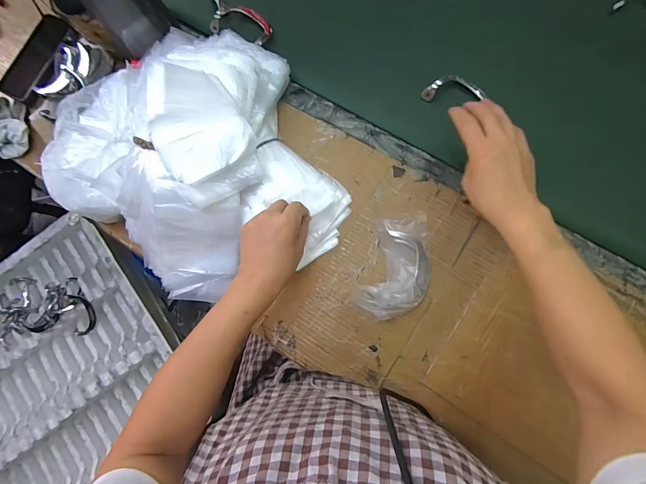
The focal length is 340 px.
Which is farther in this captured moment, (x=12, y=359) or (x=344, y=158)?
(x=12, y=359)

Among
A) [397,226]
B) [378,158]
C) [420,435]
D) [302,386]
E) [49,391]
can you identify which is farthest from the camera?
[49,391]

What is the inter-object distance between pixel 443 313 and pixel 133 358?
1.987 feet

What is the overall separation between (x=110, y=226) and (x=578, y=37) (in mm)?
782

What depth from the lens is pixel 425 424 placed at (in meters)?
0.300

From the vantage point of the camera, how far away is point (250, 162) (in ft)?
1.430

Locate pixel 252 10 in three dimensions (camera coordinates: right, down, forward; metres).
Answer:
(-0.117, -0.383, 0.557)

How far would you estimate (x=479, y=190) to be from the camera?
38.5 cm

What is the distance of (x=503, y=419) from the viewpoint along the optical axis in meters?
0.431

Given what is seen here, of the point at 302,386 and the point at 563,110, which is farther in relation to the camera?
the point at 563,110

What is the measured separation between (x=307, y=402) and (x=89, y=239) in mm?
672

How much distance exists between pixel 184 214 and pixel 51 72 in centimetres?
39.0

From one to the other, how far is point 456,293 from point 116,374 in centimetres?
67.3

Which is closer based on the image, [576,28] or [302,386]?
[302,386]

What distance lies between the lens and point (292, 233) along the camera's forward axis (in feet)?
1.262

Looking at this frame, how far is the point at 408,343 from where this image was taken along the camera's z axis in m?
0.458

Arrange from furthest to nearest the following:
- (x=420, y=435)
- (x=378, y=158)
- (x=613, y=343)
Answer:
1. (x=378, y=158)
2. (x=613, y=343)
3. (x=420, y=435)

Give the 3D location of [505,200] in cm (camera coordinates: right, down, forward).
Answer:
(19.9, -4.5, 36.7)

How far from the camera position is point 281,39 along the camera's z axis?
55.6cm

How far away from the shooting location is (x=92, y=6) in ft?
1.385

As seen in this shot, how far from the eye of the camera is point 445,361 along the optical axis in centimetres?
45.5

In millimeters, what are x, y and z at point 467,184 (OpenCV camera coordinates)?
(172, -69, 402)

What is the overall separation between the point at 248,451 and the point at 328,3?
642 millimetres
